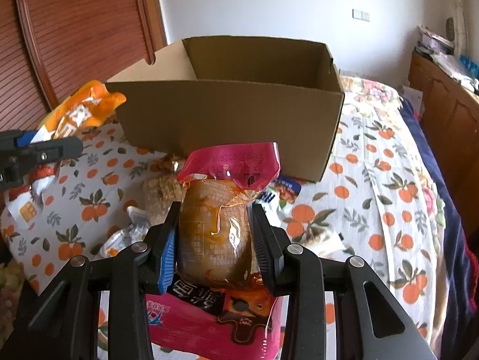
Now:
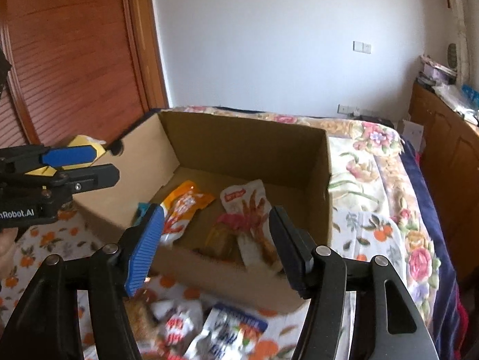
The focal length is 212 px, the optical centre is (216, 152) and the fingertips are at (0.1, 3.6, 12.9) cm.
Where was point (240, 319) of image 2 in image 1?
[274, 181]
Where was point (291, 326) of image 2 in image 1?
[321, 193]
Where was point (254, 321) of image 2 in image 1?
[288, 183]
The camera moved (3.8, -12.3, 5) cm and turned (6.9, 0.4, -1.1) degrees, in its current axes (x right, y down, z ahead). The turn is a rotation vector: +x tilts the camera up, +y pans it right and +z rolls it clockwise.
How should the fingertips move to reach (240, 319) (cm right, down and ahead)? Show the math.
In image 1: (274, 181)
Lens distortion: too large to triangulate
Estimated depth ~ 18.0 cm
Right of the camera ~ 2.6 cm
Down from the camera ~ 18.5 cm
From the fingertips = (right, down, depth) - fingertips = (2.6, 18.5, 18.0) - (0.1, 3.6, 12.9) = (2.5, 14.9, 5.1) cm
Would closing now pinch that exact spot? no
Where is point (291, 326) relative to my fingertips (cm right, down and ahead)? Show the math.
In image 1: (321, 193)
Lens distortion: too large to triangulate
Estimated depth ~ 17.2 cm
Right of the camera ~ 8.7 cm
Down from the camera ~ 20.1 cm
From the fingertips = (right, down, depth) - fingertips = (8.7, 20.1, 17.2) - (0.1, 3.6, 12.9) = (8.6, 16.5, 4.3) cm
Would closing now pinch that exact spot? no
